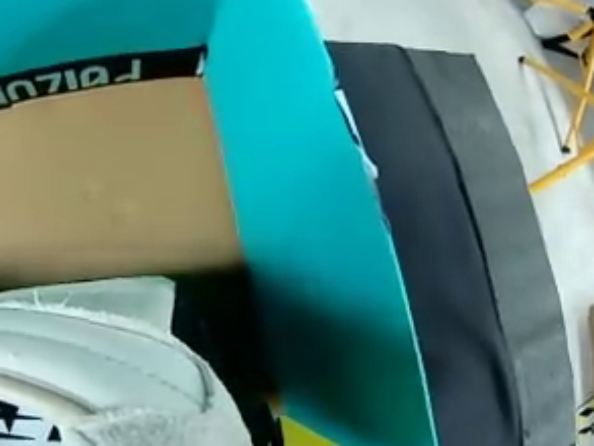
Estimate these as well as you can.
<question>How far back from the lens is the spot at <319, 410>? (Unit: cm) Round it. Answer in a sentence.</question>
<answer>The spot at <319, 410> is at a depth of 19cm.</answer>
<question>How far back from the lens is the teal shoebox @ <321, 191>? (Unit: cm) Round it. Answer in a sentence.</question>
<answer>The teal shoebox @ <321, 191> is at a depth of 15cm.</answer>
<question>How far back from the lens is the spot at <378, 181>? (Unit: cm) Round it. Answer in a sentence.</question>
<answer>The spot at <378, 181> is at a depth of 32cm.</answer>
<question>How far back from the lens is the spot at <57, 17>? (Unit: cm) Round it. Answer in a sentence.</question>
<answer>The spot at <57, 17> is at a depth of 18cm.</answer>
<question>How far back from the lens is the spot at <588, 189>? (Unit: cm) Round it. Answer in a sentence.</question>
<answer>The spot at <588, 189> is at a depth of 164cm.</answer>
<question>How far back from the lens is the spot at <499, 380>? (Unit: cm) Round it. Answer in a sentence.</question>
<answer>The spot at <499, 380> is at a depth of 31cm.</answer>
